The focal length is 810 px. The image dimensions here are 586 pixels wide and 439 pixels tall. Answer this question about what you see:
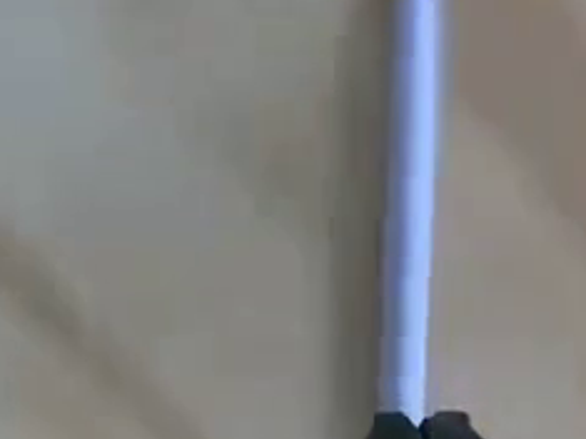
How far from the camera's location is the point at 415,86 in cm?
15.4

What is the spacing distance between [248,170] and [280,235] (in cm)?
1.4

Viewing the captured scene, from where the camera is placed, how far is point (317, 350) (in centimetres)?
15.7

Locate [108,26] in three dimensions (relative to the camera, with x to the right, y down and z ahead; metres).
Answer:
(-0.033, -0.034, 0.151)

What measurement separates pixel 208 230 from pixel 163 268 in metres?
0.011

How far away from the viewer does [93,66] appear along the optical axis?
0.497 feet

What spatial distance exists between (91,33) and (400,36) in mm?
56

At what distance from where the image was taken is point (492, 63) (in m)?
0.155

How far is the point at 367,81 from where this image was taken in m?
0.154

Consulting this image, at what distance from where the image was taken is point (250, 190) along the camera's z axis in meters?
0.154

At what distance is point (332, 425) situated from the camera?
159mm

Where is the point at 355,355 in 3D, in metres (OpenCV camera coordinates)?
(0.013, 0.027, 0.158)

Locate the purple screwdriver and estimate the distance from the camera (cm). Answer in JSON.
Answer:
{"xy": [407, 183], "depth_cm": 15.6}

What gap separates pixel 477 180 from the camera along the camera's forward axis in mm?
156

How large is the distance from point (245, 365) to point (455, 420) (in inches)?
2.55
